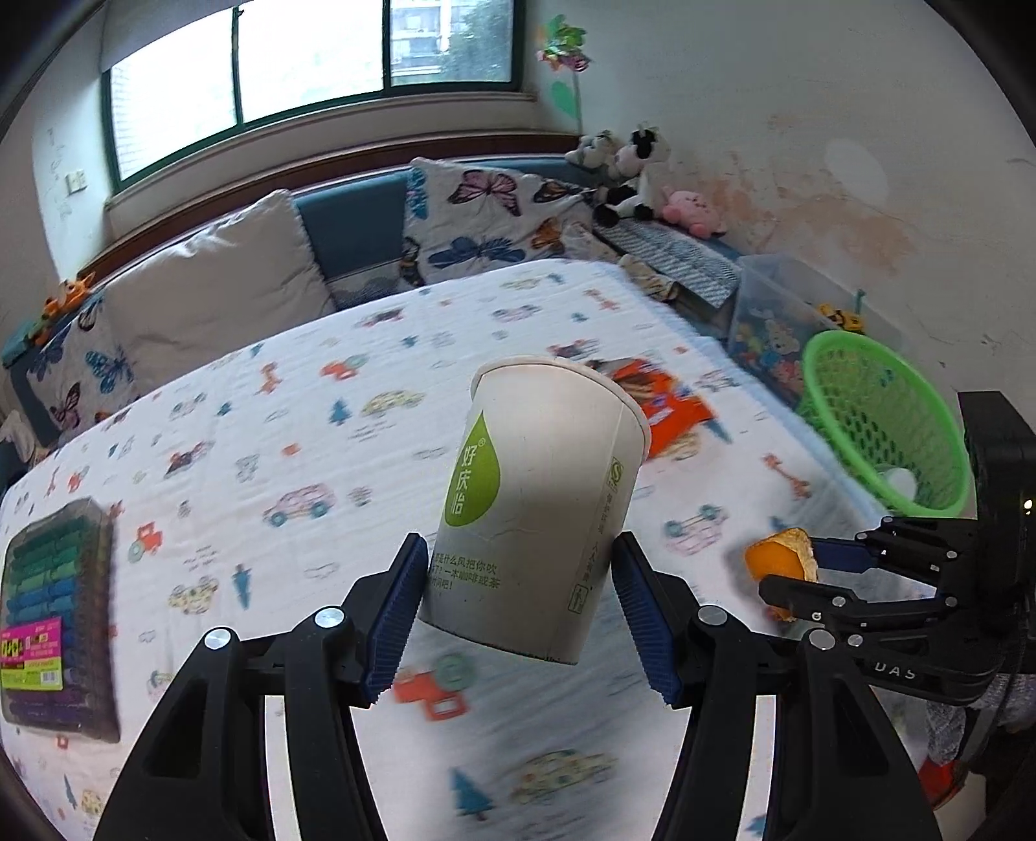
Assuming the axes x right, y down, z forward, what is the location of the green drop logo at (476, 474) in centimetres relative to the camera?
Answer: (-1.1, 0.9, 11.0)
